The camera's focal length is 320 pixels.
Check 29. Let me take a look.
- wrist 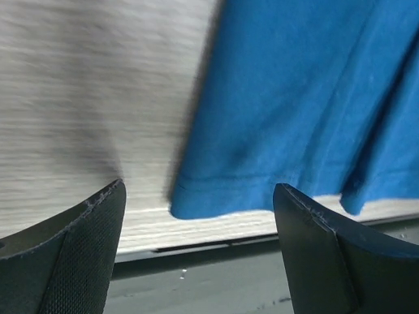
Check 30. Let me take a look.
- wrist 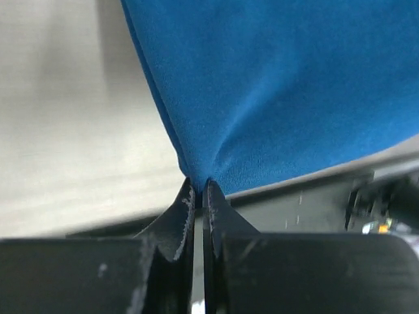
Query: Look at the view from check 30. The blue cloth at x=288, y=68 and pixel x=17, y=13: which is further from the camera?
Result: It would be the blue cloth at x=288, y=68.
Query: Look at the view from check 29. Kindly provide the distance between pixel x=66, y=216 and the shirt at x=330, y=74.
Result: They're about 5.4 inches apart.
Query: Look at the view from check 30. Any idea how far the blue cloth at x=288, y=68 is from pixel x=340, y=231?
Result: About 11.6 inches.
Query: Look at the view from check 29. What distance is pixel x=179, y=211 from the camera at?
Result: About 6.4 inches.
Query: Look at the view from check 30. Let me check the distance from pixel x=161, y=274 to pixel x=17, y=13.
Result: They're about 7.3 inches apart.
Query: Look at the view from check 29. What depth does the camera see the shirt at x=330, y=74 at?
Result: Its depth is about 6.4 inches.
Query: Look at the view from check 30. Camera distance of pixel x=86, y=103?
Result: Maybe 8.1 inches.
